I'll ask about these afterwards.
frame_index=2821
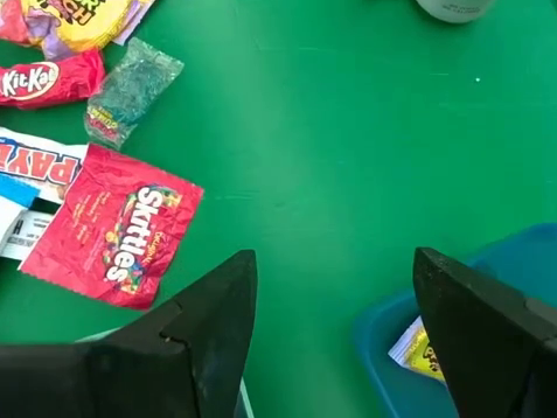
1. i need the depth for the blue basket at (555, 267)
19.2 cm
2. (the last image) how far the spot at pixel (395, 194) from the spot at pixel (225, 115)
12.6 cm
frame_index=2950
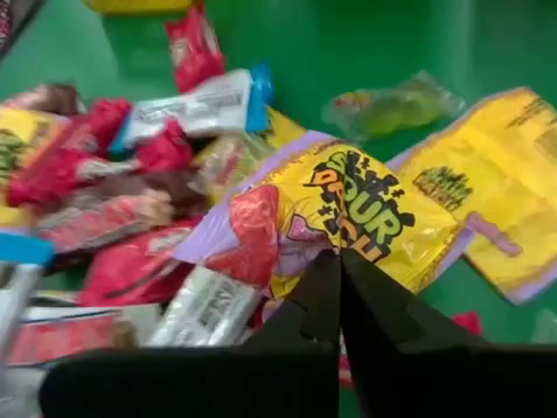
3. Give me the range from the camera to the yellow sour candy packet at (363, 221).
12.0 cm
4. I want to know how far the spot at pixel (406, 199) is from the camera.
12.2 cm
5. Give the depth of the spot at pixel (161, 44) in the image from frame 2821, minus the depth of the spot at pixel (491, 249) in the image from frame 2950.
11.8 cm
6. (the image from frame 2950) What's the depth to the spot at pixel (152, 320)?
15.6 cm
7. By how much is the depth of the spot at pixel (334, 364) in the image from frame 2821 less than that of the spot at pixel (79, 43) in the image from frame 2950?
8.6 cm
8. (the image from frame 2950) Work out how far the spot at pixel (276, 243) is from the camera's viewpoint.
11.1 cm
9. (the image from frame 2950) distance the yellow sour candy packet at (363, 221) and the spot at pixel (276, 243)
2.9 cm
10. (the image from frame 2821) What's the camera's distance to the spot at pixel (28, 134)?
24.9 cm
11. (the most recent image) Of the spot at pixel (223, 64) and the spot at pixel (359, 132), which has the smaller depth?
the spot at pixel (359, 132)
